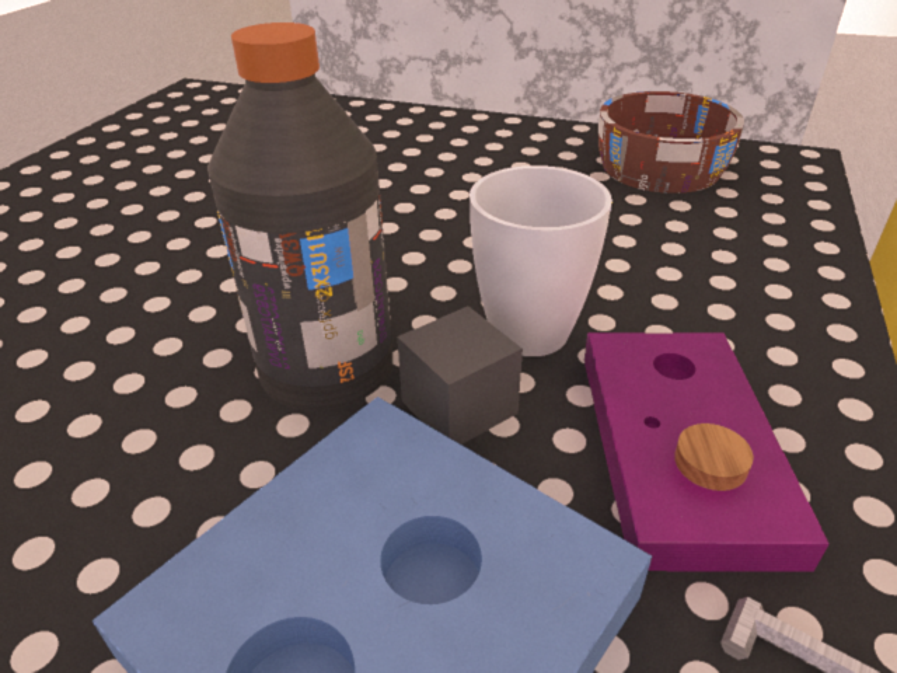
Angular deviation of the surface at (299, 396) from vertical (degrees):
0°
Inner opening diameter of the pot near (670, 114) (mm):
92 mm
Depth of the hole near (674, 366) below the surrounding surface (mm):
8 mm
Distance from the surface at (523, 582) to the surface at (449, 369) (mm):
93 mm
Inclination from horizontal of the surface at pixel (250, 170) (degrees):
56°
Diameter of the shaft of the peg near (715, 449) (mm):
28 mm
